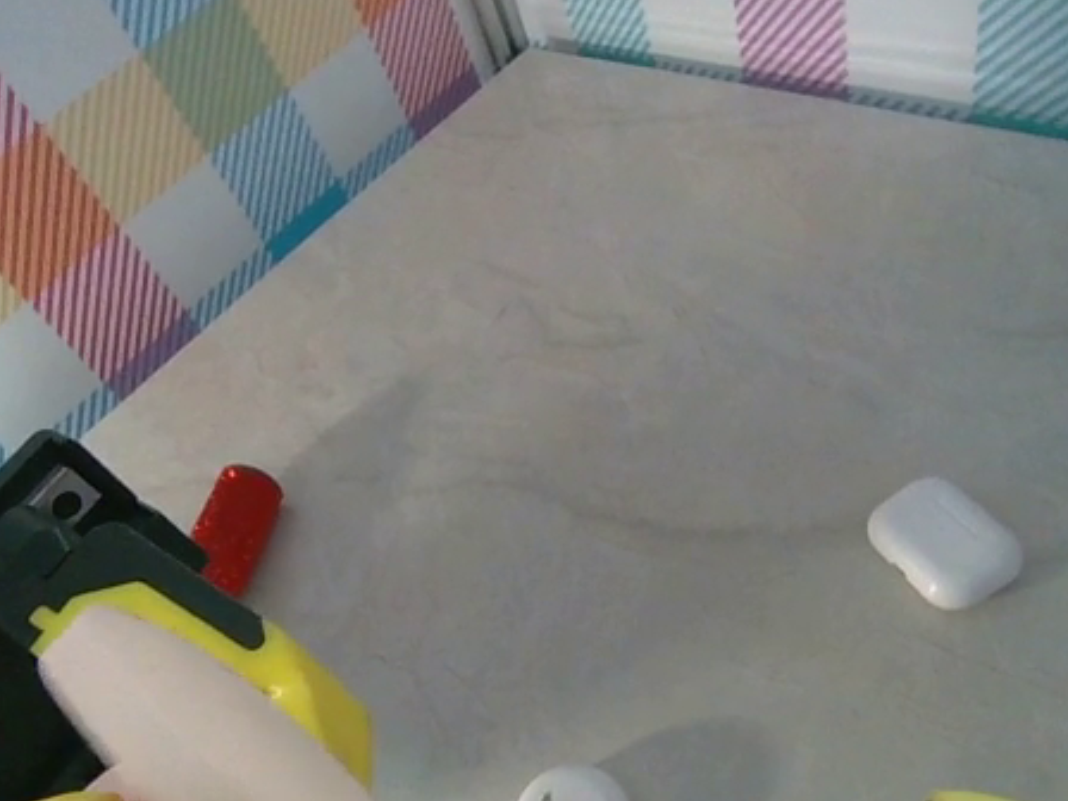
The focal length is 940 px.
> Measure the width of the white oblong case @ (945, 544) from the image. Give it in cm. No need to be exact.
6 centimetres.
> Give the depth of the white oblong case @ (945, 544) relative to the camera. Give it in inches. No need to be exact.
15 inches.
